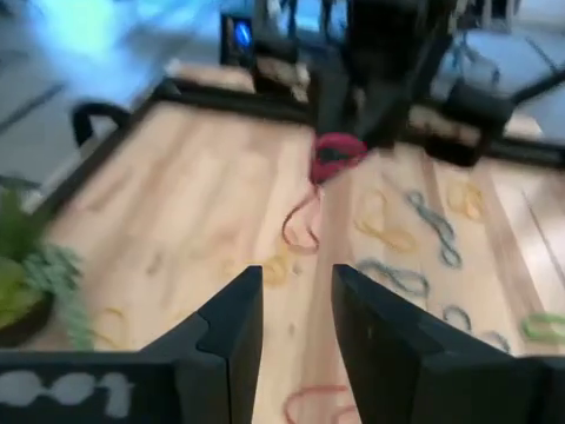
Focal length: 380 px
the small potted plant located at (x=8, y=275) ahead of fingertips along the tool axis: 17.6 centimeters
